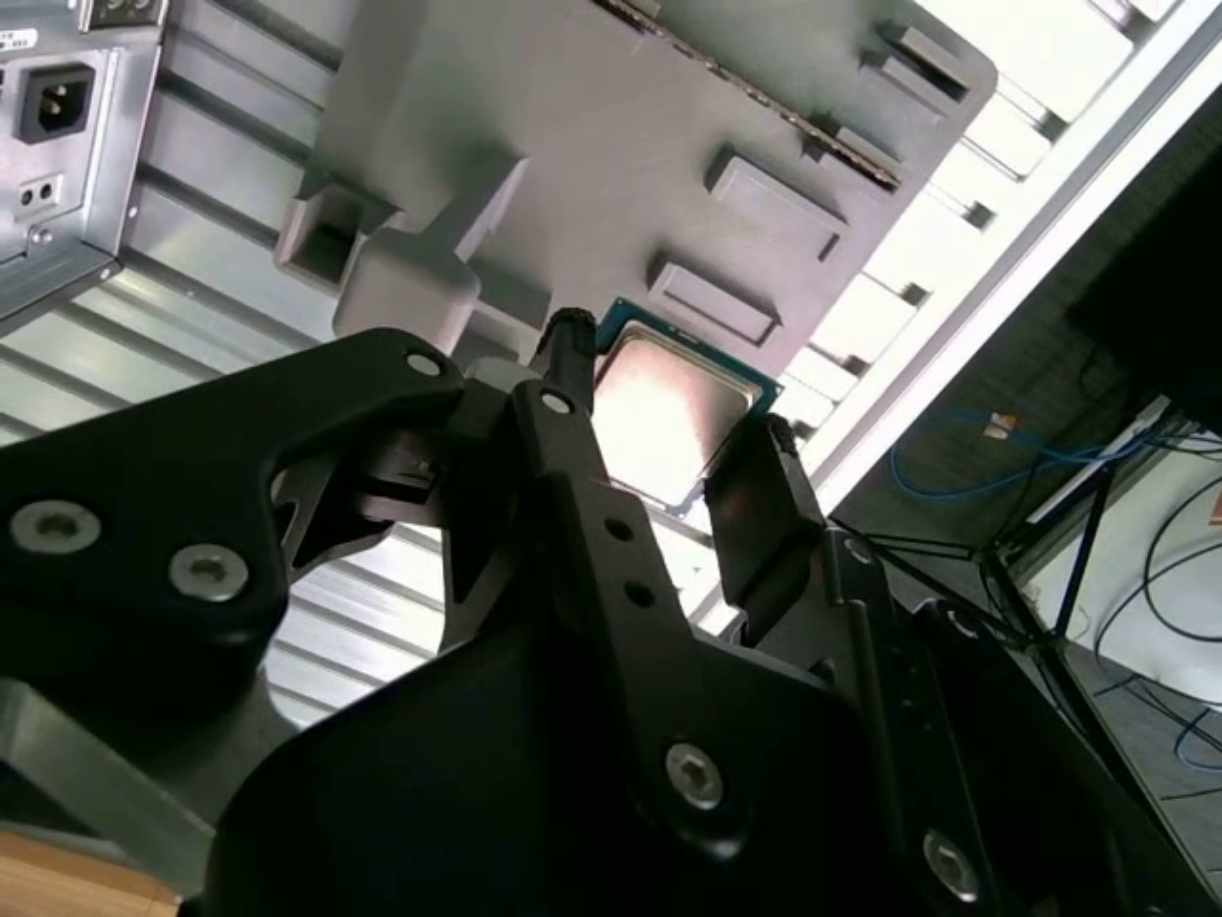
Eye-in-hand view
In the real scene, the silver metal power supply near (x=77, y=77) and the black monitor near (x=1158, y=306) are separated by 1.330 m, point to point.
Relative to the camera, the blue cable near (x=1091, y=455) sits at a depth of 1.290 m.
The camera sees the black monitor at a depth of 1.122 m.
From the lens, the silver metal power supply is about 0.260 m away.
